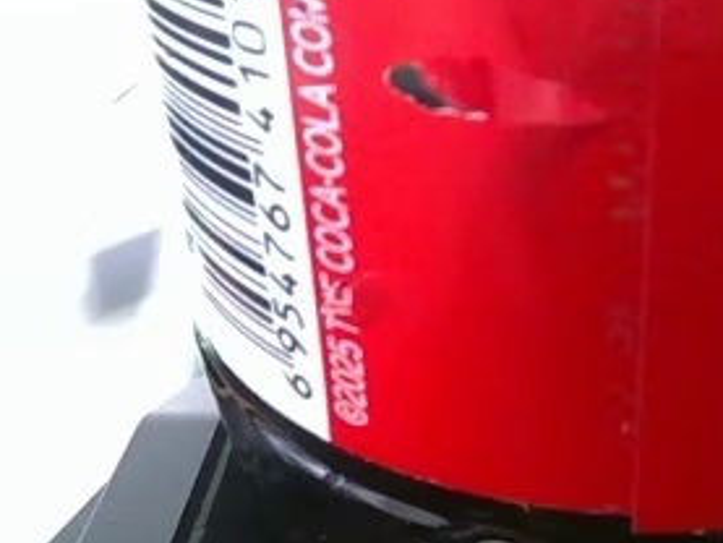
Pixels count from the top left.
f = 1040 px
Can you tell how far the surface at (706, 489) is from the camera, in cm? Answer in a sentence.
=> Looking through the camera, the surface at (706, 489) is about 5.4 cm away.
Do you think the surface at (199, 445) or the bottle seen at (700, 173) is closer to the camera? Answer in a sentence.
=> Comparing the surface at (199, 445) with the bottle seen at (700, 173), the nearer to the camera is the bottle seen at (700, 173).
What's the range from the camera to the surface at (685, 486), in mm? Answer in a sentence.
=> Measured from the camera, the surface at (685, 486) is 54 mm away.
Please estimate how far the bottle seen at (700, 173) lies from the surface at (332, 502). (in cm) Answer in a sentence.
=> A string stretched from the bottle seen at (700, 173) to the surface at (332, 502) would measure 3.0 cm.
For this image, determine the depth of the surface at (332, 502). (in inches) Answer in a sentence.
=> The surface at (332, 502) sits 2.5 in from the camera.
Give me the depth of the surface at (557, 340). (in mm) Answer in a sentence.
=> Measured from the camera, the surface at (557, 340) is 52 mm away.
